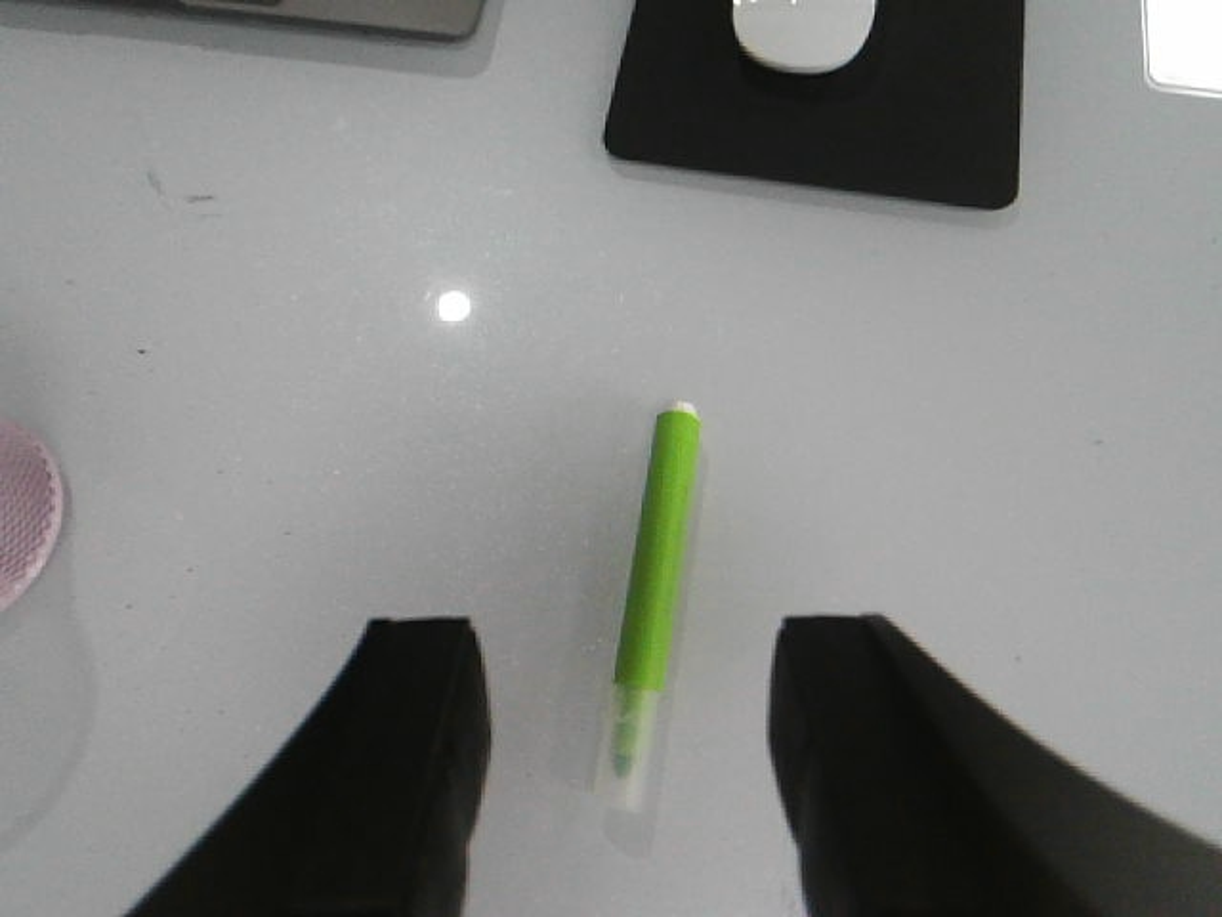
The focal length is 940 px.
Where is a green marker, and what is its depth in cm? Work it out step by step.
Position in the image: (642, 658)
Endpoints: (618, 803), (683, 403)
Span in the image = sqrt((683 - 618)^2 + (803 - 403)^2) = 405 px
Real span: about 13.1 cm
Distance from the camera = focal length * real span / span in the image = 940 * 13.1 / 405 = 30.4 cm
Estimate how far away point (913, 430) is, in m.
0.335
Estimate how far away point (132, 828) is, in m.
0.293
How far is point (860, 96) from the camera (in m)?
0.384
